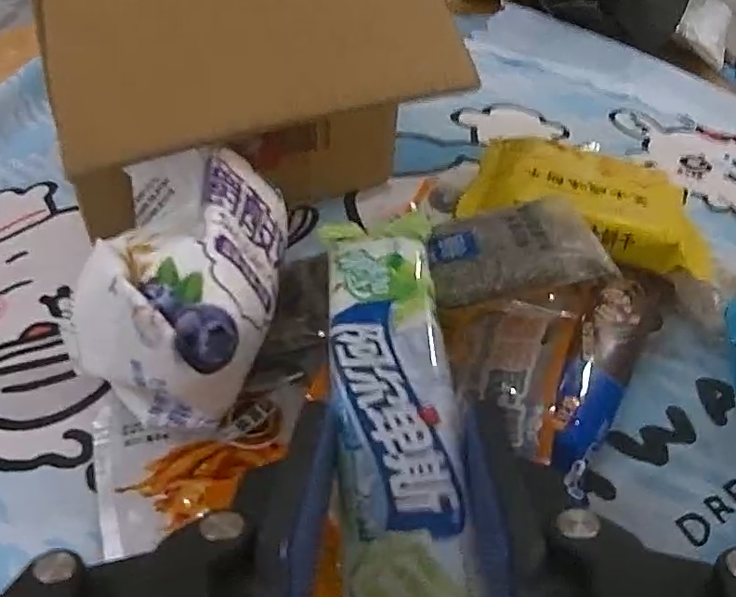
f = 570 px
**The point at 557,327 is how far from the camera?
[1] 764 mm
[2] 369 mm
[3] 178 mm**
3

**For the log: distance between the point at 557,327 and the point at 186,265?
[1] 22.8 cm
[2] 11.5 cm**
2

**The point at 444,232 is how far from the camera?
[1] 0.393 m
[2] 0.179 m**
2

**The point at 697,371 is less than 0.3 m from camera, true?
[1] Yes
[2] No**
1

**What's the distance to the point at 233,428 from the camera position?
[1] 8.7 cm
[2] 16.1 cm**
2

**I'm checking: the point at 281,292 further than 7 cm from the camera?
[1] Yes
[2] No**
1

